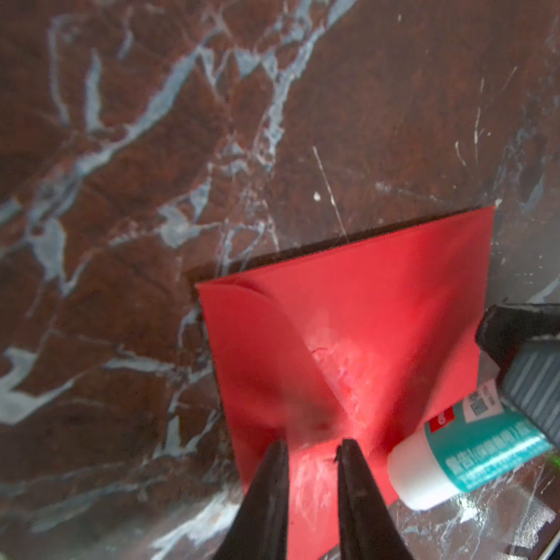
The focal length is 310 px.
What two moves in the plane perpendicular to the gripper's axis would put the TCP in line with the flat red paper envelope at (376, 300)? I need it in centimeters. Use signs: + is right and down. [2.1, -3.6]
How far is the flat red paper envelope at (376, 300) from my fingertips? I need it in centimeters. 4.9
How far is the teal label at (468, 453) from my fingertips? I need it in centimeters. 4.9
